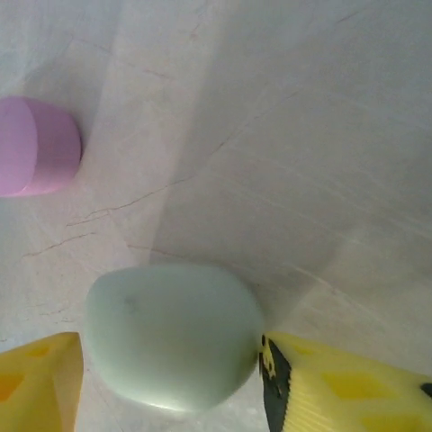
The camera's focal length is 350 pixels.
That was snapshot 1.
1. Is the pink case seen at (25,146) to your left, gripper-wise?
yes
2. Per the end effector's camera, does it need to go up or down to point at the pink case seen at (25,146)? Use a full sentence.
For the jaws to point directly at the pink case seen at (25,146), the camera frame direction is up.
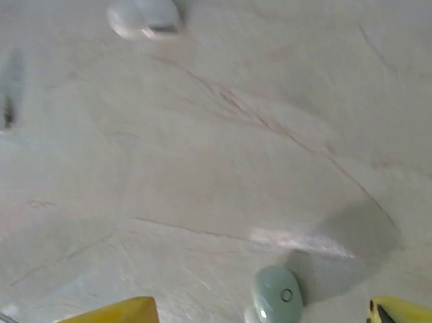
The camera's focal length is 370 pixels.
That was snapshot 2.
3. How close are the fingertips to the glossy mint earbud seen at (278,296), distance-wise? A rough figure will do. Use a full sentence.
The glossy mint earbud seen at (278,296) is located 1 inch from the end effector's fingertips.
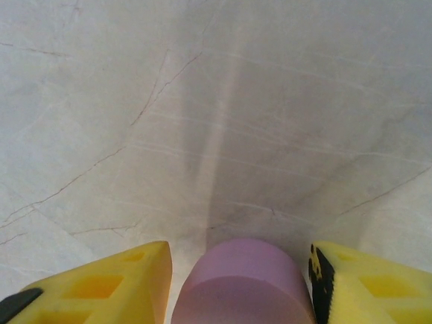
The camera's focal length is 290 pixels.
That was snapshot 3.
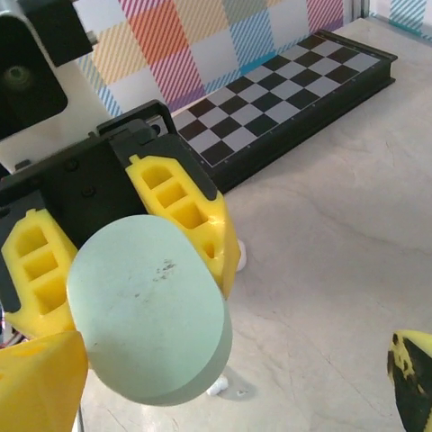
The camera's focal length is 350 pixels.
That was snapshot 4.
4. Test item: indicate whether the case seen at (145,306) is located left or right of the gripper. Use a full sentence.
To grasp the case seen at (145,306), the jaws have to slide left.
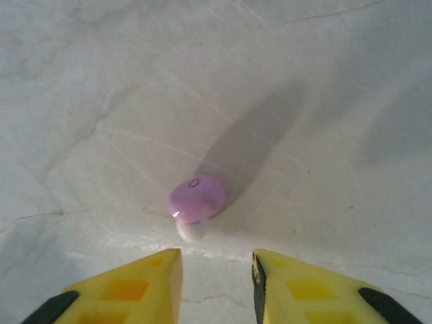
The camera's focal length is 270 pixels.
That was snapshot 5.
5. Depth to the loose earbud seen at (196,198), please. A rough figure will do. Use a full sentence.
From where the picture was taken, the loose earbud seen at (196,198) is about 4 inches away.
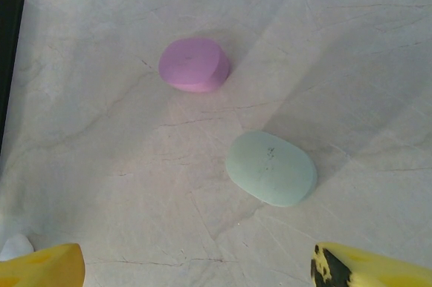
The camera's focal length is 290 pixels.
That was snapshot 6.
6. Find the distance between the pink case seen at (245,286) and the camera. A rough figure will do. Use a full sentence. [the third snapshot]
Judging by eye, the pink case seen at (245,286) is 3 inches from the camera.
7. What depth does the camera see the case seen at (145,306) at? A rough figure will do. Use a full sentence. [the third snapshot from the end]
The case seen at (145,306) is at a depth of 4 inches.
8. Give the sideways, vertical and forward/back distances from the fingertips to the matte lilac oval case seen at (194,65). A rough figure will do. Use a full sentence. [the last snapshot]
The gripper-frame move from the fingertips to the matte lilac oval case seen at (194,65) is 0 inches to the left, 1 inch up and 7 inches forward.
